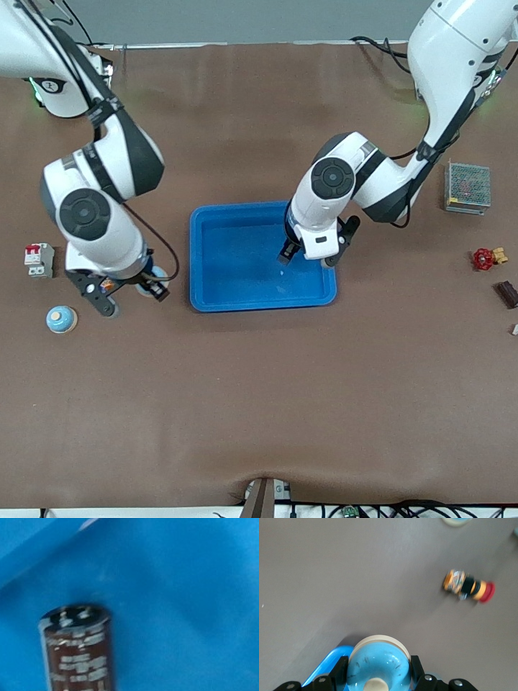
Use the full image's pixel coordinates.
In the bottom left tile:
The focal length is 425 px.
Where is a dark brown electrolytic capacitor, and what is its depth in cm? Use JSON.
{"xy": [80, 664], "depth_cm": 16.8}
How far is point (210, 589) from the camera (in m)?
0.19
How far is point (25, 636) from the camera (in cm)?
19.8
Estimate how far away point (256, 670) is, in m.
0.20
